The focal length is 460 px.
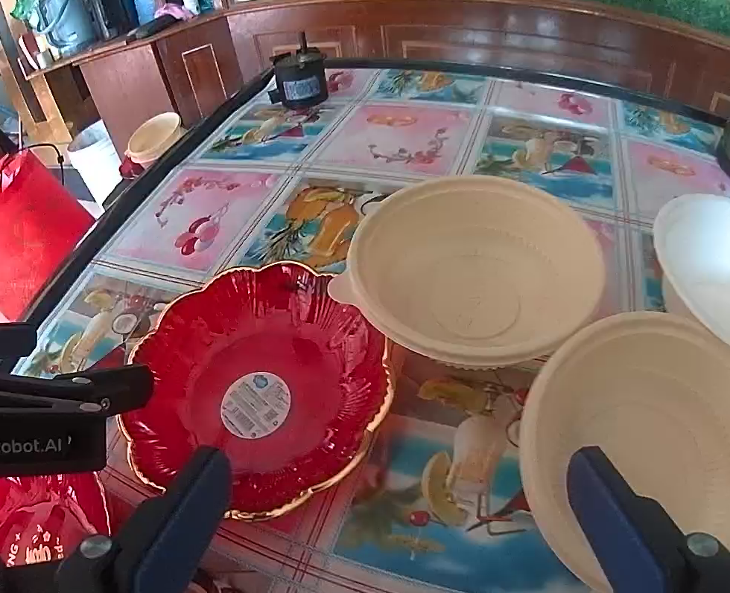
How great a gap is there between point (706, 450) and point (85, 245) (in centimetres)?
51.1

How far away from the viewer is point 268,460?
8.89 inches

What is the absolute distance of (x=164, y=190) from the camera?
1.386 feet

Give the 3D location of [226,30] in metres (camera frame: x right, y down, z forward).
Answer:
(-0.435, -0.818, 1.195)

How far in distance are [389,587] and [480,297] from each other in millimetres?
177

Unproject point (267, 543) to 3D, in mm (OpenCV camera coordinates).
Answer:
(-50, 120, 198)

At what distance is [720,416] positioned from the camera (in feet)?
0.602

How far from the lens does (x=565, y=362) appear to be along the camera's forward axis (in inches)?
7.55

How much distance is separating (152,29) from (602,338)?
1474mm

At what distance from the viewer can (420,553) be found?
187mm

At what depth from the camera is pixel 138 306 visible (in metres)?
0.318

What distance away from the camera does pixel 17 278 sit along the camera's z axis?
20.91 inches

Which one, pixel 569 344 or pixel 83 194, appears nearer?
pixel 569 344

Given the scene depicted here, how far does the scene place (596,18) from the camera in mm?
858

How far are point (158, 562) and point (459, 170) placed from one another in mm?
363

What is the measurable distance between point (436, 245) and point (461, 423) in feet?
0.408

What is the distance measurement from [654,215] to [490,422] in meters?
0.233

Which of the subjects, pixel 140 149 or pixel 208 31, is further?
pixel 208 31

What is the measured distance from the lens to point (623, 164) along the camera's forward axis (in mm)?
362

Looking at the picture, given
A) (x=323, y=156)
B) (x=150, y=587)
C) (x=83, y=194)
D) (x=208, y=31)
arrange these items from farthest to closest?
(x=83, y=194), (x=208, y=31), (x=323, y=156), (x=150, y=587)

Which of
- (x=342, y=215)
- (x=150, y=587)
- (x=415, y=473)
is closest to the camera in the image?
(x=150, y=587)

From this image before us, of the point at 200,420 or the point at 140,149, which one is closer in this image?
the point at 200,420

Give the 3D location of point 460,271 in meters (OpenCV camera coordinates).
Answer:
(0.062, -0.017, 0.295)
